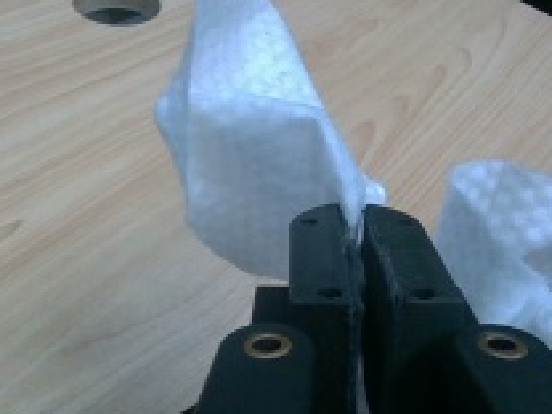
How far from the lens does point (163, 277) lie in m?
0.22

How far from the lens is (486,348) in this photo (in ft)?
0.22

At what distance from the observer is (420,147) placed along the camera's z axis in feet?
0.98

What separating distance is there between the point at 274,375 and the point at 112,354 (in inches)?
5.77

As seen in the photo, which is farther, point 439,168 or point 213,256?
point 439,168

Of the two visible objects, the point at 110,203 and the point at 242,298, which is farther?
the point at 110,203

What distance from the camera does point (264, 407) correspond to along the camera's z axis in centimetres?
5.9

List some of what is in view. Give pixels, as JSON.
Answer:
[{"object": "white dimpled paper wipe", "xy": [253, 144]}]

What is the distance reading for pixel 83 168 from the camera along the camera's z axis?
253mm

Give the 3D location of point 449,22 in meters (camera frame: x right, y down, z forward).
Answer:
(0.120, -0.126, 0.397)

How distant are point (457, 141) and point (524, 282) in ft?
0.75

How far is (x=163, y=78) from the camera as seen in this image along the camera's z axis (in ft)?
1.00

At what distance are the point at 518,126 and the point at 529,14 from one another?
0.15 metres

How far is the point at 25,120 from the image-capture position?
10.58 inches

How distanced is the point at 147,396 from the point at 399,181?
0.15 m

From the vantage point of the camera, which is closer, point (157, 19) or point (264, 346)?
point (264, 346)

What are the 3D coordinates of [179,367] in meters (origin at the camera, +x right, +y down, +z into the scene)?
(-0.033, 0.055, 0.196)

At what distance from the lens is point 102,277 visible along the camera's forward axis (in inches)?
8.54
